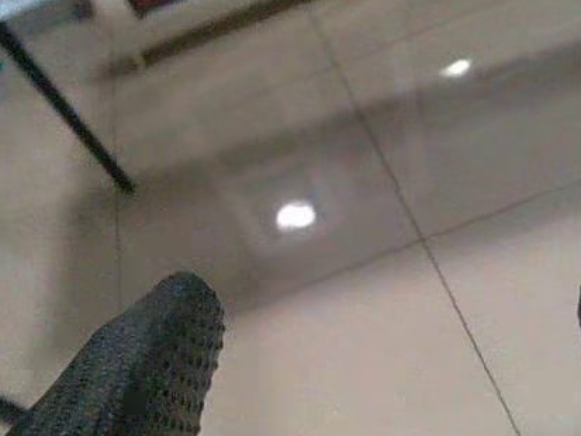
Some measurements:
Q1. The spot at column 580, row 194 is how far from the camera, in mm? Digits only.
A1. 862

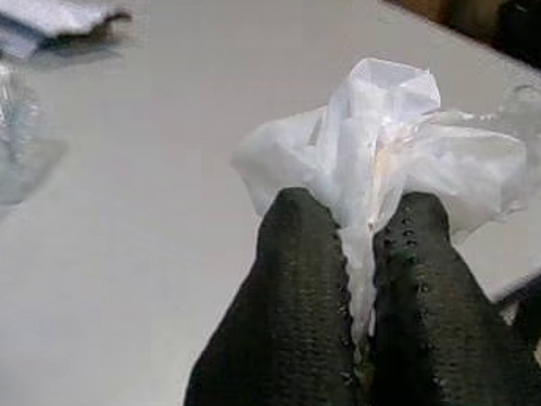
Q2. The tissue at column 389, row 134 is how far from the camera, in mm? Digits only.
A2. 98

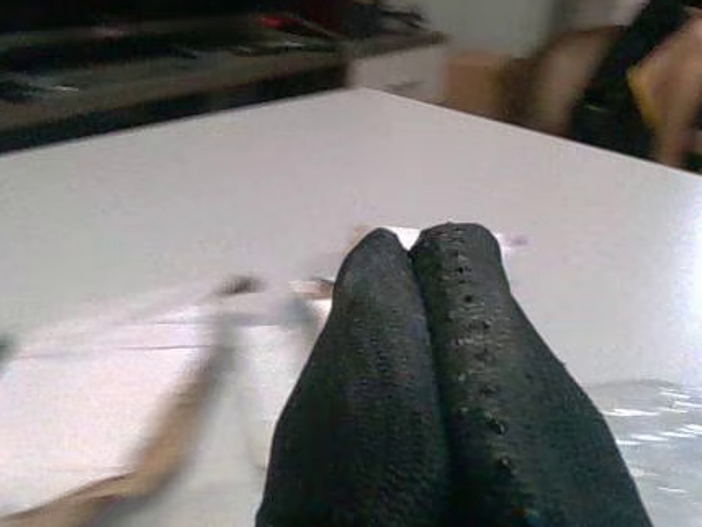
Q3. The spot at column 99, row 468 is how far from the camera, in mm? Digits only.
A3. 237

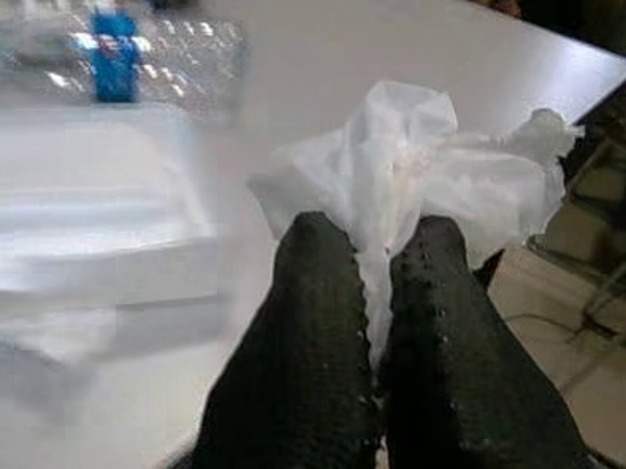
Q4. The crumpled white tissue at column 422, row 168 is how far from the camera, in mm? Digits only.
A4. 98

